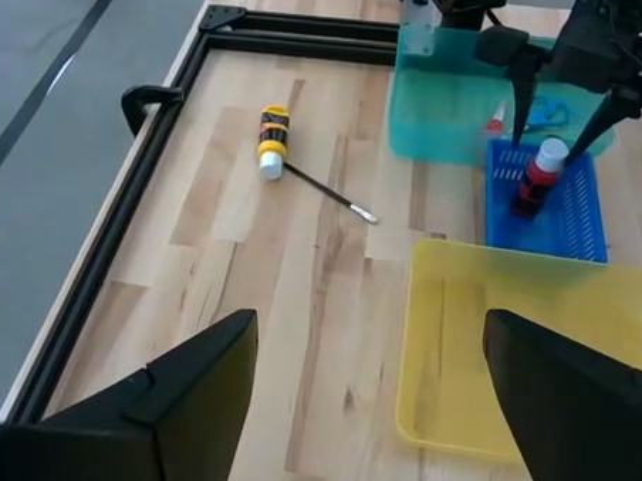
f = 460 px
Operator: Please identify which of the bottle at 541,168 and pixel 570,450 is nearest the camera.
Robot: pixel 570,450
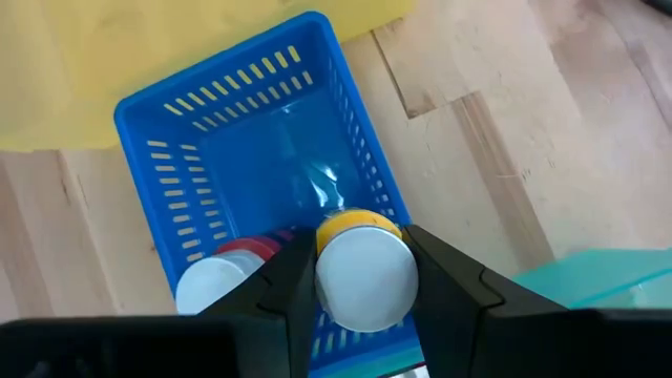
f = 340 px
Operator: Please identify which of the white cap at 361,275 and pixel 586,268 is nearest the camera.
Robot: the white cap at 361,275
